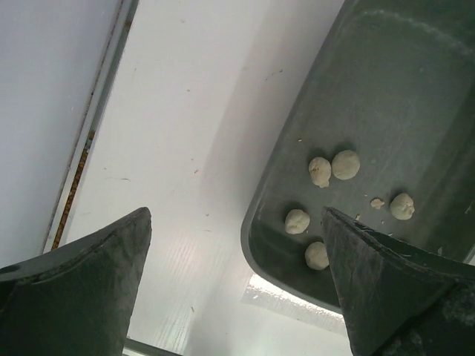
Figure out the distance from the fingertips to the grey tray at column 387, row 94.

~29 cm

